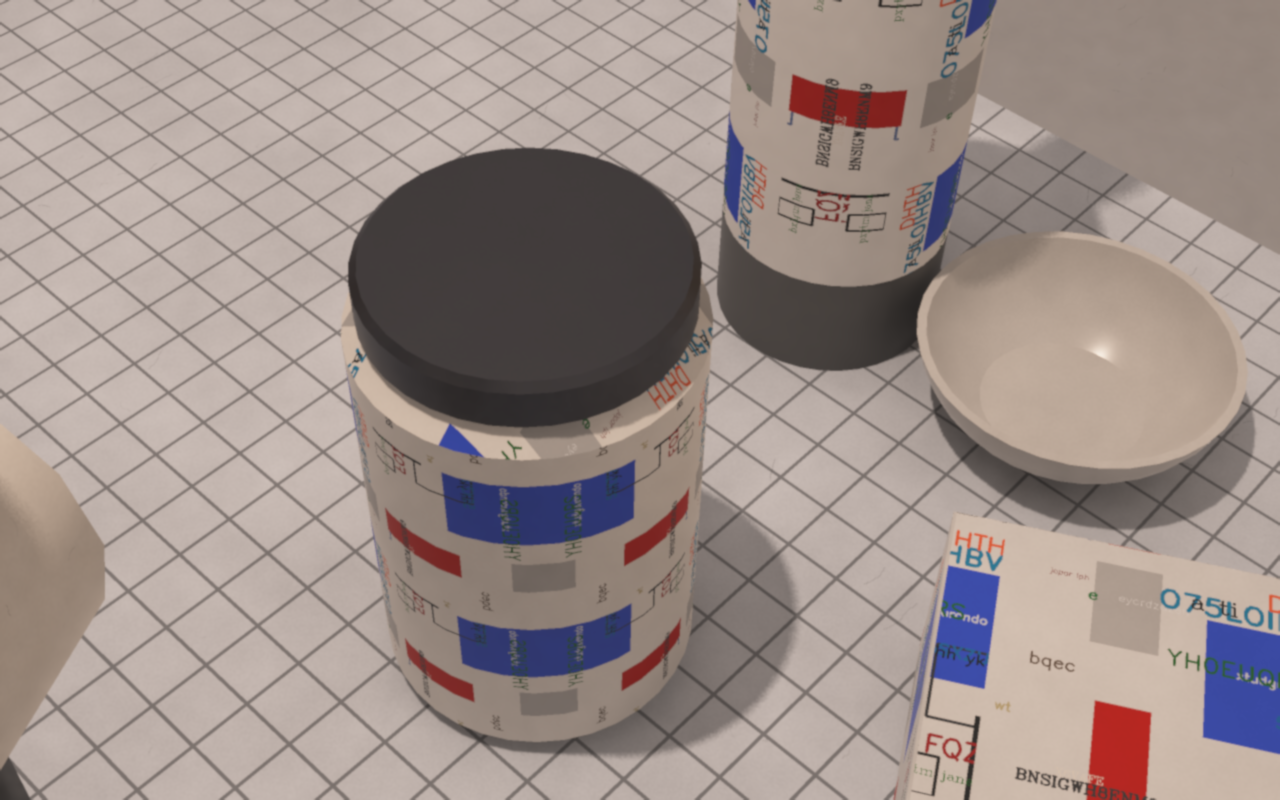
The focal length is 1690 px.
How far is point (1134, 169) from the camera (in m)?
1.98
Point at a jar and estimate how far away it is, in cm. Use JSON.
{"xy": [531, 435], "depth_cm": 37.7}
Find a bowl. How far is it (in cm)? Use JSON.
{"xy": [1080, 356], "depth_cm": 57.3}
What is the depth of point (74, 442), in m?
0.55
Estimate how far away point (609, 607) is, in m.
0.43
